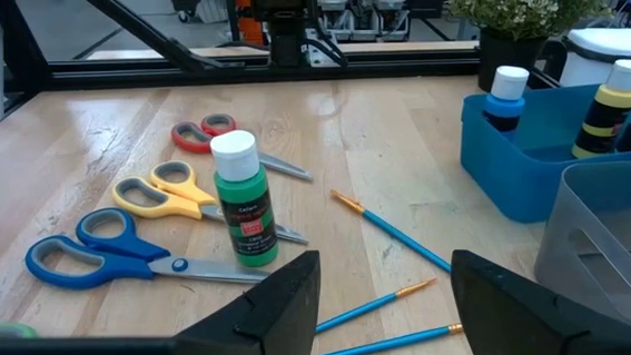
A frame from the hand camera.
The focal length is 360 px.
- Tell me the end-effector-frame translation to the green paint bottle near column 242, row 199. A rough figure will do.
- Left by 79 millimeters / down by 22 millimeters / forward by 118 millimeters.
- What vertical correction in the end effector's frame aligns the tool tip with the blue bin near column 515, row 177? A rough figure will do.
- Down by 25 millimeters.
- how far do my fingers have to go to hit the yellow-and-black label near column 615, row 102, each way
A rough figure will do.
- Right by 239 millimeters / up by 26 millimeters / forward by 253 millimeters.
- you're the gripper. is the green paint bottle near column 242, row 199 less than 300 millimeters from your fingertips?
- Yep.
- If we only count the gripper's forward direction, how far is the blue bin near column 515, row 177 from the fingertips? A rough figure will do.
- 180 millimeters.
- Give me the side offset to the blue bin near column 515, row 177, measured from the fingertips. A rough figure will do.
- Right by 120 millimeters.
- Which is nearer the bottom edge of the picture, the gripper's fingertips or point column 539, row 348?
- Point column 539, row 348.
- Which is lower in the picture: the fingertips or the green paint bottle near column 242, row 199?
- The fingertips.
